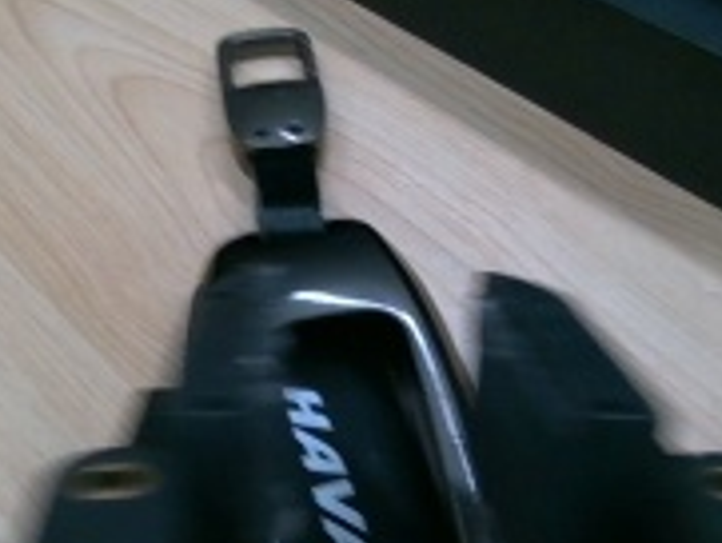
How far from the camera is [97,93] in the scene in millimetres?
188

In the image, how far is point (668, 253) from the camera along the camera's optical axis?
0.534 ft

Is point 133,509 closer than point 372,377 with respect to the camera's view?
Yes

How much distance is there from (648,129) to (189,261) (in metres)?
0.090

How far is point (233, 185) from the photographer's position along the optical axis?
17.2 centimetres

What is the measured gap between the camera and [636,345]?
15.0cm

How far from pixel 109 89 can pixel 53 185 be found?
3.0 centimetres

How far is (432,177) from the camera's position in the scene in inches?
6.84

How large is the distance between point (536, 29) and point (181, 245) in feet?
0.267

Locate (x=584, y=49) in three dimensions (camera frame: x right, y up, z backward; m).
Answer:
(0.042, 0.042, -0.170)

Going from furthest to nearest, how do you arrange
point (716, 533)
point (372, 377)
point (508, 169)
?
point (508, 169) > point (372, 377) > point (716, 533)

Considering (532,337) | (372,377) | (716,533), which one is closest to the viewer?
(716,533)

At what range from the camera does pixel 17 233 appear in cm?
16.3

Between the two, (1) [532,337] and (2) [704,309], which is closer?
(1) [532,337]

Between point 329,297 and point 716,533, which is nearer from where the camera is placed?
point 716,533

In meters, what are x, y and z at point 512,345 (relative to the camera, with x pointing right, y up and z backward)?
(0.015, -0.007, -0.087)

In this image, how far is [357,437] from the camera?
10.0cm

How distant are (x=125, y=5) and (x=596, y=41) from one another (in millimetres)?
110

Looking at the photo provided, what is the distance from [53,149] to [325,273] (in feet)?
0.272

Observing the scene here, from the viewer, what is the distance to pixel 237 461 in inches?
2.98

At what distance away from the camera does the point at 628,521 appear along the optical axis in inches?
2.94

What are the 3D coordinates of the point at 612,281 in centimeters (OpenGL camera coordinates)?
(4.5, -0.2, -15.8)

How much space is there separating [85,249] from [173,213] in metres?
0.018
